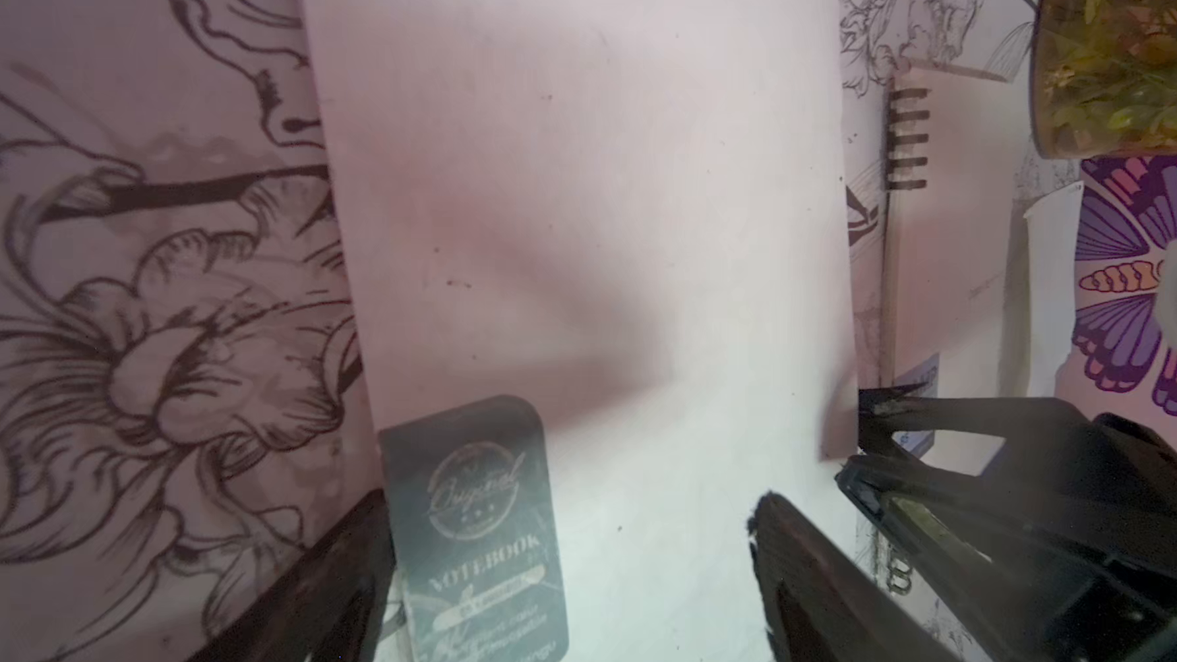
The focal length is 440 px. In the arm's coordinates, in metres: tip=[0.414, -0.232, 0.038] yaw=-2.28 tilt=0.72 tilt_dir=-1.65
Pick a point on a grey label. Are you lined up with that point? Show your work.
Grey label: pixel (473, 530)
Spot straight below the gripper: (540, 482)
Gap right in the picture ≈ -0.017 m
Gap up in the picture ≈ -0.006 m
Picture right, in the arm's axes = (cos(yaw), sin(yaw)) = (cos(-2.28), sin(-2.28)) = (-0.651, -0.759)
Picture up, in the arm's axes = (-sin(yaw), cos(yaw)) = (0.759, -0.651)
Move = gap right × picture right + gap up × picture up = -0.017 × (-0.651, -0.759) + (-0.006) × (0.759, -0.651) = (0.007, 0.017) m
New position = tip + move = (0.414, -0.232) + (0.007, 0.017) = (0.421, -0.215) m
Distance to move = √(0.007² + 0.017²) = 0.018 m
Lined up (within 0.02 m)? 0.018 < 0.02, so yes
